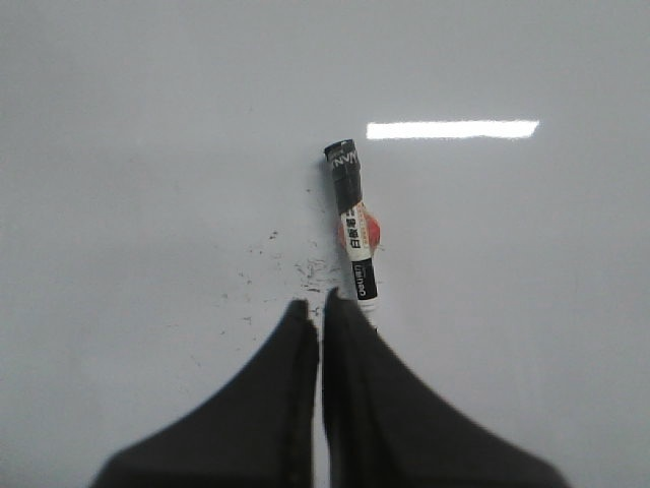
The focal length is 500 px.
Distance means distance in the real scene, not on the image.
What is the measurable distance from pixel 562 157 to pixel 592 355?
0.147m

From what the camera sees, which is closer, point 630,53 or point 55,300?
point 630,53

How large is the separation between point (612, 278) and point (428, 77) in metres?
0.195

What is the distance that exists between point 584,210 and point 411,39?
17.1cm

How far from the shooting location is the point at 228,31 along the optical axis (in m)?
0.345

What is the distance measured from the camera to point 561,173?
0.351 metres

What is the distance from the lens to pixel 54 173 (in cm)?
36.0

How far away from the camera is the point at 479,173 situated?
0.353m

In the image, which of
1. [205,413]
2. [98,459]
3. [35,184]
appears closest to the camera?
[205,413]

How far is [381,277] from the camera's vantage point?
36.5cm

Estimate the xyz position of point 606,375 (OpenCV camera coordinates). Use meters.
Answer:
(0.207, 0.114, 0.370)

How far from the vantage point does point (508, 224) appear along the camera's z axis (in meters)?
0.357

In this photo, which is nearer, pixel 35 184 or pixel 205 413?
pixel 205 413

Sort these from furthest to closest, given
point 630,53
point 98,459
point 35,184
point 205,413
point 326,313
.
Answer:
1. point 98,459
2. point 35,184
3. point 630,53
4. point 326,313
5. point 205,413

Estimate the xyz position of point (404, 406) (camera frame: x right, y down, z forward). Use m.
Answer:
(0.012, 0.027, 0.075)

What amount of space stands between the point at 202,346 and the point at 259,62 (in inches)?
8.29

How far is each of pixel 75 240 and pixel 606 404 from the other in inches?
16.14

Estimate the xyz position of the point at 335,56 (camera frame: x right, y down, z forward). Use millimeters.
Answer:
(7, -114, 344)

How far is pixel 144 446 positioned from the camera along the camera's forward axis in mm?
61

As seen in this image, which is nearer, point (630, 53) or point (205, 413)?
point (205, 413)

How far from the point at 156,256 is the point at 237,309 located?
2.77 inches

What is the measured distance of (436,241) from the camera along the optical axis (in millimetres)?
360

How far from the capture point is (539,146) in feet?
1.145
